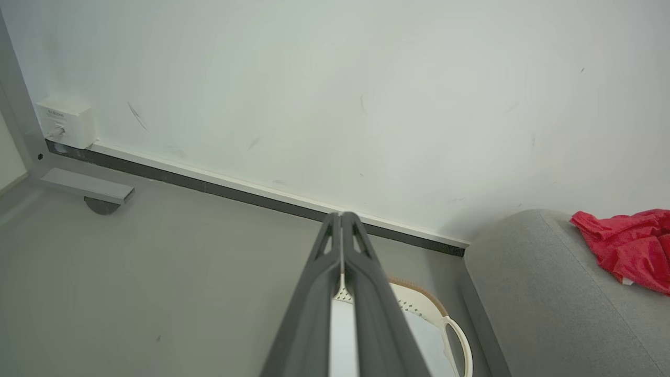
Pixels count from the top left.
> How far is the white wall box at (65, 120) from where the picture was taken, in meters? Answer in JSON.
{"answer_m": 0.52}
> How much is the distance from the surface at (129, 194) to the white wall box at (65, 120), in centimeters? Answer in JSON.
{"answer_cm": 22}
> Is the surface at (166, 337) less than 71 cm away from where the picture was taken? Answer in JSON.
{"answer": true}
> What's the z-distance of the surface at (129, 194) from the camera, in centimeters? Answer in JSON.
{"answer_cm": 53}
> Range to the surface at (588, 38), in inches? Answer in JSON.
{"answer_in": 18}
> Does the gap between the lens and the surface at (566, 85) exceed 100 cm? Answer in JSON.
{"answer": false}
